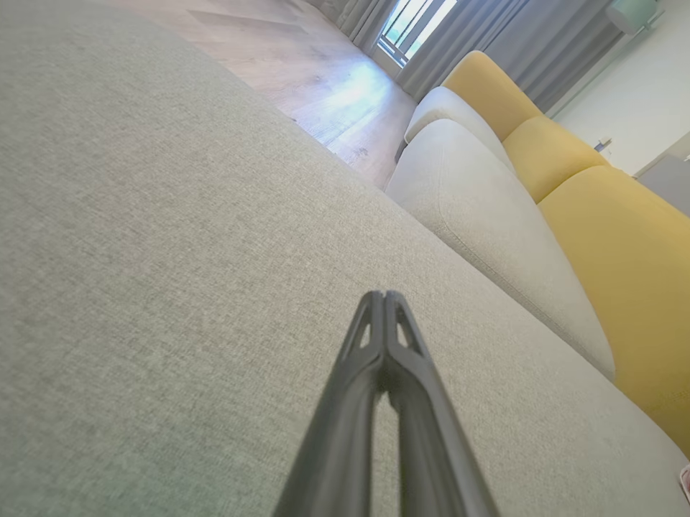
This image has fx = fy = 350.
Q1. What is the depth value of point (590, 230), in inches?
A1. 43.7 in.

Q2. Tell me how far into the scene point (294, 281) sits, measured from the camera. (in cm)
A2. That's 20.5 cm.

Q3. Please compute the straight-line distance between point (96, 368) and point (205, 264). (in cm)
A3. Roughly 6.6 cm.

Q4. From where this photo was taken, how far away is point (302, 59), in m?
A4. Roughly 1.918 m from the viewpoint.

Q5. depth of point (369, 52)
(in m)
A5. About 3.263 m from the camera.

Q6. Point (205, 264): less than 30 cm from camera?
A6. yep

